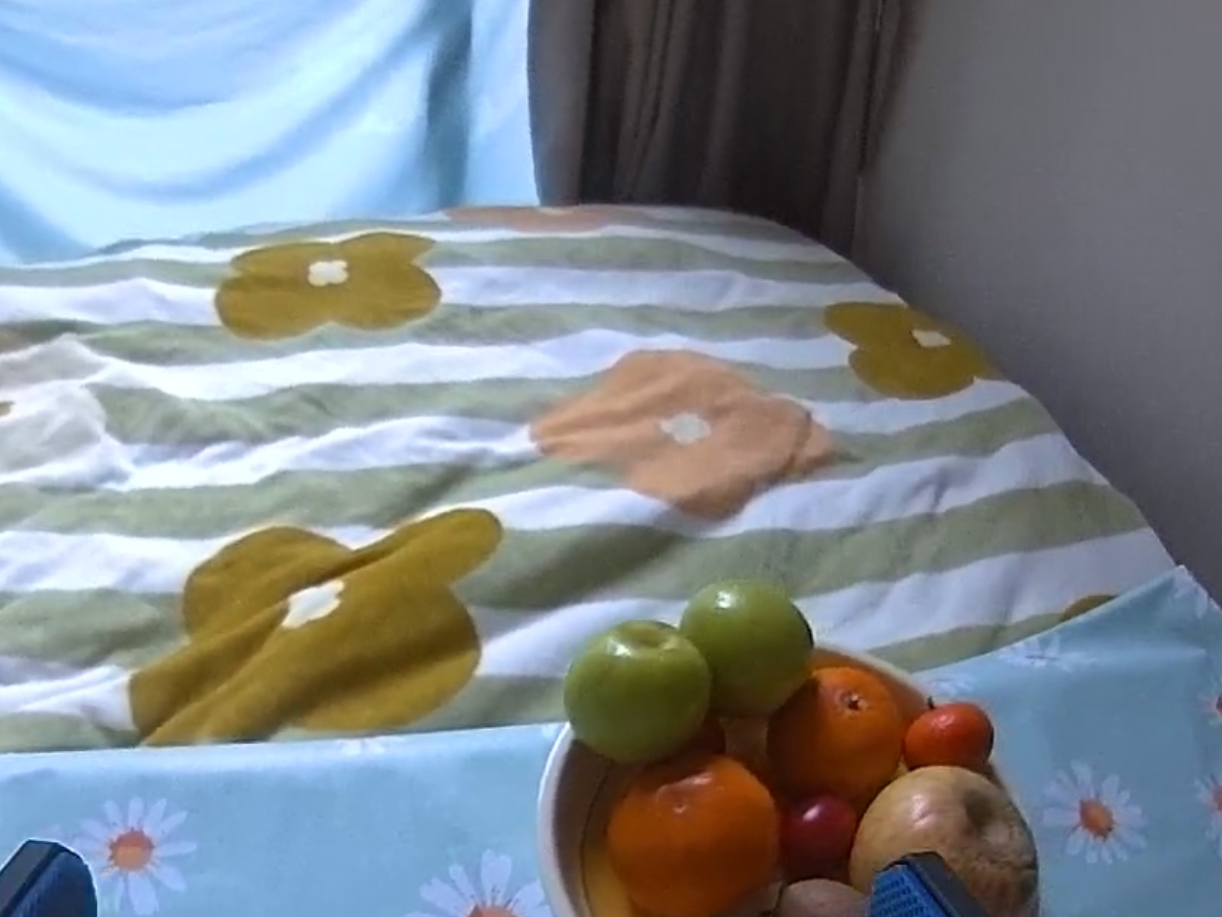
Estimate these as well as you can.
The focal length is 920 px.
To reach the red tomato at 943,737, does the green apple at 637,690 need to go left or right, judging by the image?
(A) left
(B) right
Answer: B
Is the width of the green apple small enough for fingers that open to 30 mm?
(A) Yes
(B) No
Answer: B
